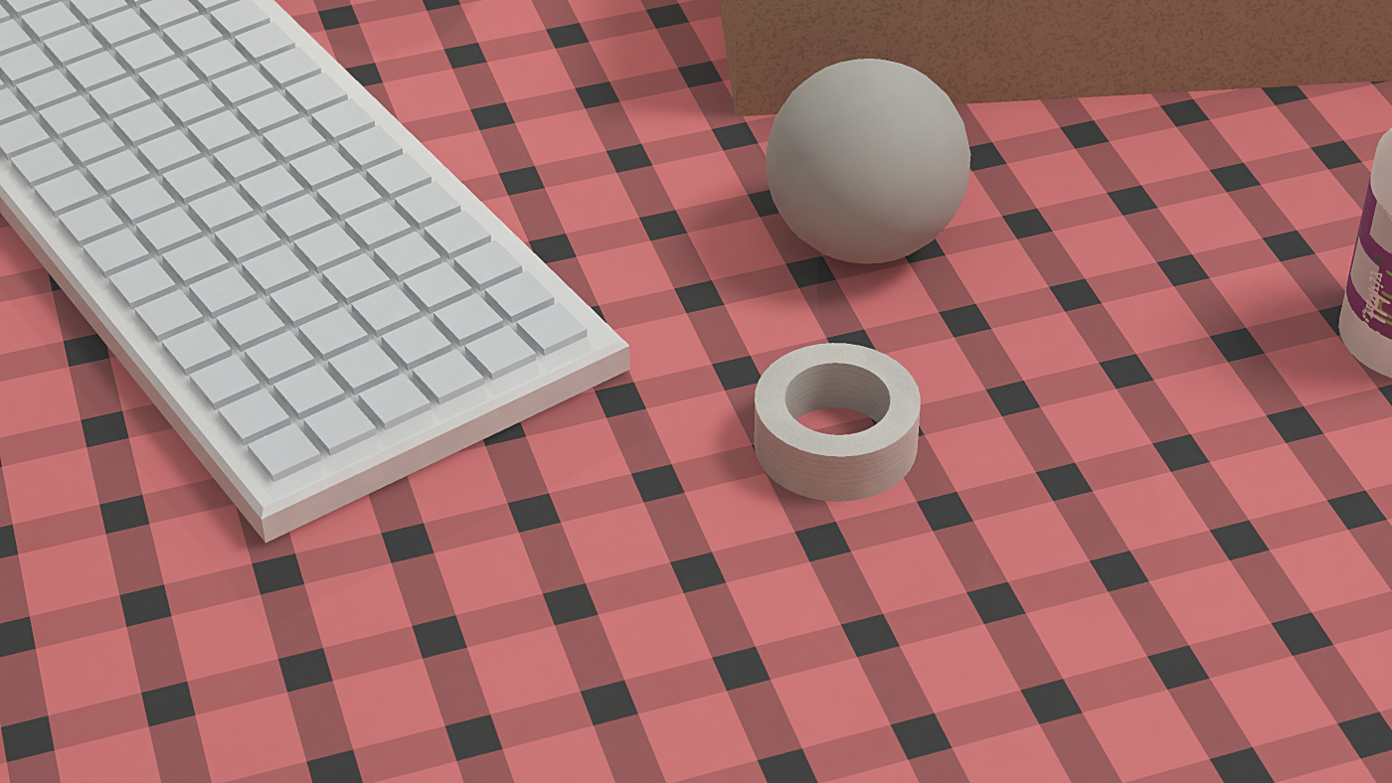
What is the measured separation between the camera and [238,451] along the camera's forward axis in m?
0.765

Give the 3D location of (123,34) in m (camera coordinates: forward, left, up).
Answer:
(0.918, 0.206, 0.129)

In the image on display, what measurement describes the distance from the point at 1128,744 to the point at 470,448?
0.726 ft

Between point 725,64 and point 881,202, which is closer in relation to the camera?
point 881,202

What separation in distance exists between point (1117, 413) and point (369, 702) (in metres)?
0.250

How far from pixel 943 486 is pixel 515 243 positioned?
16.7cm

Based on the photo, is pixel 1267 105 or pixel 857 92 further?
pixel 1267 105

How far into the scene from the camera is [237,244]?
0.831m

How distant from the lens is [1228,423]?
79.1 centimetres

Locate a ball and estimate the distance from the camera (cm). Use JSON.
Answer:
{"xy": [867, 161], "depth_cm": 80.1}

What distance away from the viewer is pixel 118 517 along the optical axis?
2.511ft

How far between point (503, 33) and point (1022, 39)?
0.633ft

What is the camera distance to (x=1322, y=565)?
2.449ft

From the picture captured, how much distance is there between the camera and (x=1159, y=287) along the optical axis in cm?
83.8

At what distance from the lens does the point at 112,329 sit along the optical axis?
808mm

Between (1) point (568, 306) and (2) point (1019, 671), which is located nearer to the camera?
(2) point (1019, 671)

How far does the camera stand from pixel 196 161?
2.834 feet

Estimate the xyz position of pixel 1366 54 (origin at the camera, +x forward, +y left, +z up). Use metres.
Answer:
(0.911, -0.239, 0.120)
